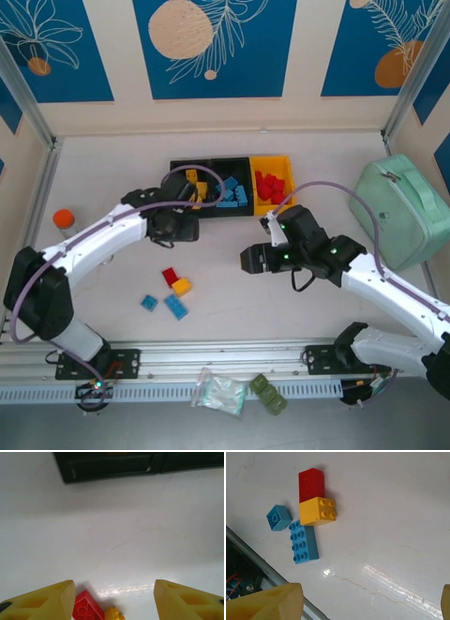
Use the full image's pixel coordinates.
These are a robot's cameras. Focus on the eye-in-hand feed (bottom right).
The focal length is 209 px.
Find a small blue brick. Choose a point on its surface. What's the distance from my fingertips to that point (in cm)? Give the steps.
Where the fingertips would meet: at (372, 593), depth ≈ 9.4 cm
Small blue brick: at (279, 517), depth ≈ 33.9 cm
Ahead = object depth − fingertip depth = 33.9 − 9.4 = 24.5 cm
Right of the fingertips ≈ -14.9 cm
Down from the fingertips ≈ -3.7 cm
Straight-line distance = √(ahead² + right² + down²) = √(24.5² + (-14.9)² + (-3.7)²) = 28.9 cm
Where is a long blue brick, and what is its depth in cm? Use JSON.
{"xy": [304, 542], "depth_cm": 30.3}
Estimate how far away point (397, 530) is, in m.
0.25
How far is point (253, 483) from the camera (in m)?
0.42
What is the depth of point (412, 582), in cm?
23.4
